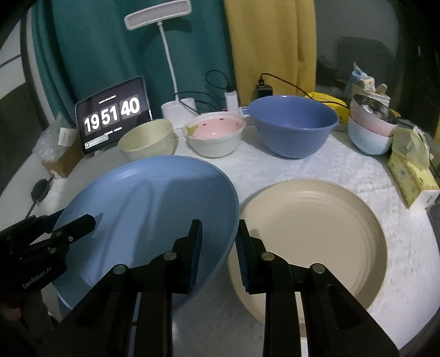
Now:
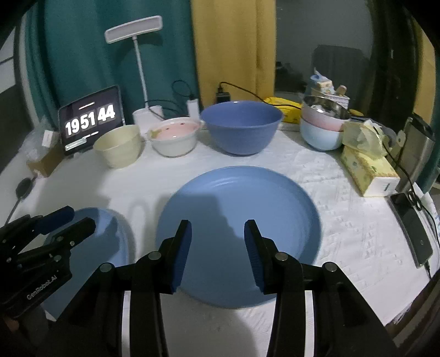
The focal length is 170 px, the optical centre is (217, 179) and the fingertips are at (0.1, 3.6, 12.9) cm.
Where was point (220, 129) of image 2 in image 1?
[273, 129]
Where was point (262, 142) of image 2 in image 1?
[316, 145]
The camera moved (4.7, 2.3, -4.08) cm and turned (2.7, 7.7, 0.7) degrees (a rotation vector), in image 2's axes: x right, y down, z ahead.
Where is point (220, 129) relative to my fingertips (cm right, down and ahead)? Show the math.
Match in image 1: (273, 129)
Lens distortion: too large to triangulate
Estimated depth ≈ 27.7 cm
Right of the camera ≈ 0.5 cm
Down from the camera ≈ -8.4 cm
From the fingertips = (right, down, depth) - fingertips = (0.5, -8.4, 27.7) - (0.1, 3.6, 12.9) = (0.4, -12.0, 14.8) cm
Between the fingers? no
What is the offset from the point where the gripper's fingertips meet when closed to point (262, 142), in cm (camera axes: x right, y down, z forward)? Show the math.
Match in image 1: (316, 145)
Lens distortion: too large to triangulate
Estimated depth ≈ 30.0 cm
Right of the camera ≈ 8.2 cm
Down from the camera ≈ -6.7 cm
From the fingertips = (right, down, depth) - fingertips = (8.2, -6.7, 30.0) - (0.1, 3.6, 12.9) = (8.1, -10.3, 17.1) cm
Between the fingers? no
